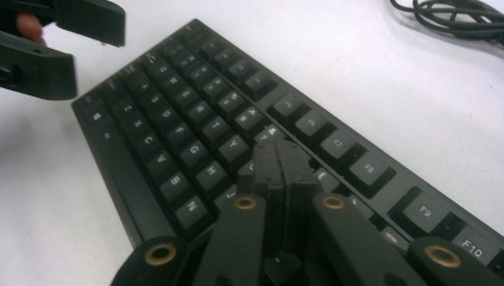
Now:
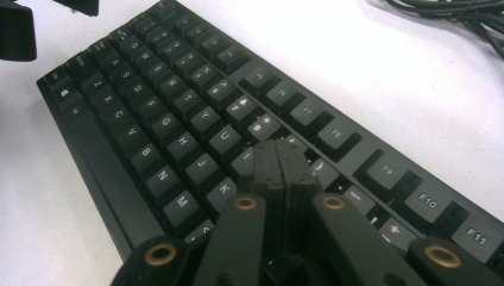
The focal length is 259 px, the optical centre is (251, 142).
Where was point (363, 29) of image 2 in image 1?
[393, 50]
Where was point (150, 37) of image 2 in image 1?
[178, 61]
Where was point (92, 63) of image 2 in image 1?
[122, 87]
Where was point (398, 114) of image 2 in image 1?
[433, 144]
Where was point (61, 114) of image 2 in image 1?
[93, 138]
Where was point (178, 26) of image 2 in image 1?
[206, 50]
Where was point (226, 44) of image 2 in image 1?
[253, 69]
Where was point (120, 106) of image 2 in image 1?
[150, 132]
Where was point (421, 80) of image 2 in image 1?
[457, 107]
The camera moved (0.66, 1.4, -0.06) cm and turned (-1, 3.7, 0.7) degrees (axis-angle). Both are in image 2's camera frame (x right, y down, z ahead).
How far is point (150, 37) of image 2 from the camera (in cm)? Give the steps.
Same point in image 1: (178, 61)
Lens distortion: small
Without the rotation = (178, 61) rotated by (1, -3.7, -0.7) degrees = (158, 55)
Disparity in y = 55 - 37 = 18 px
Pixels from centre = 55 - 142 = -87 px
Depth = (focal length * move down - pixels from centre * move ahead) / disparity = (259 * 1.4 - (-87) * (-0.06)) / 18 = (362.6 - 5.22) / 18 = 357.38 / 18 = 19.9 cm
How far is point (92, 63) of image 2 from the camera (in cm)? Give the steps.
Same point in image 1: (122, 87)
Lens distortion: small
Without the rotation = (122, 87) rotated by (1, -3.7, -0.7) degrees = (99, 82)
Disparity in y = 82 - 63 = 19 px
Pixels from centre = 82 - 142 = -60 px
Depth = (focal length * move down - pixels from centre * move ahead) / disparity = (259 * 1.4 - (-60) * (-0.06)) / 19 = (362.6 - 3.6) / 19 = 359 / 19 = 18.9 cm
